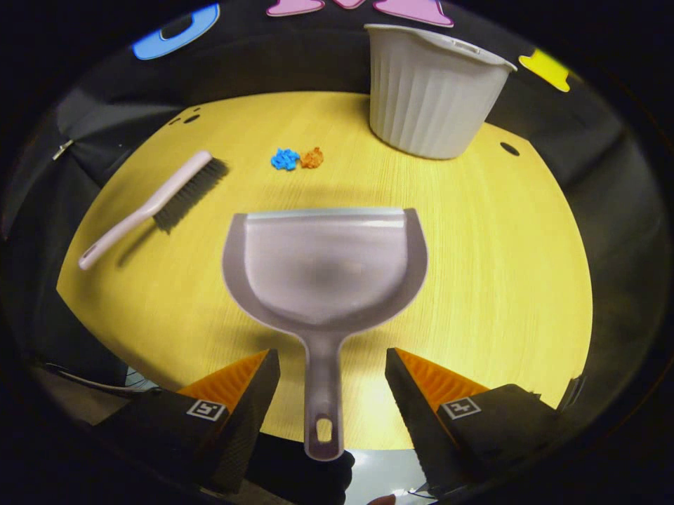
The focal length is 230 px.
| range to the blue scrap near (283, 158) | 0.298 meters |
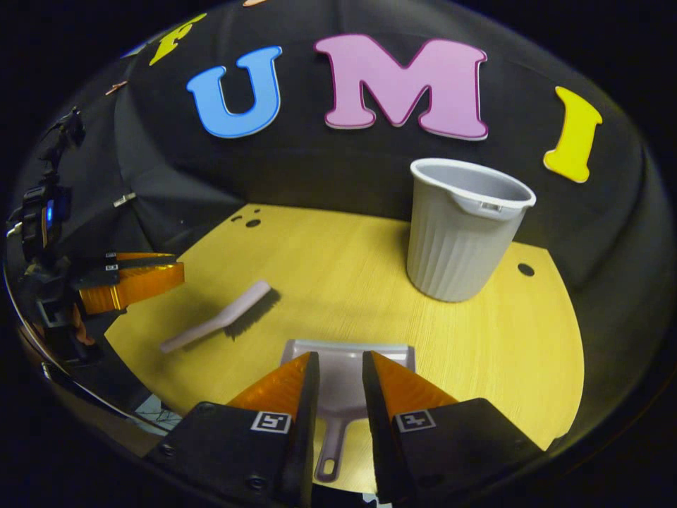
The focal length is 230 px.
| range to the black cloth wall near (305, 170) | 0.554 meters |
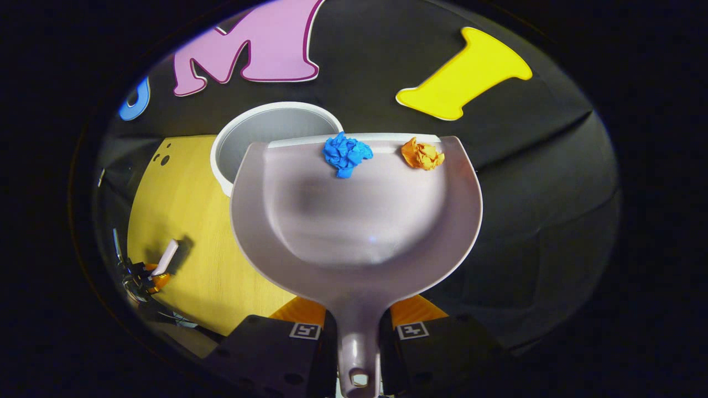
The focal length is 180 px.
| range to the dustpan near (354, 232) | 0.150 meters |
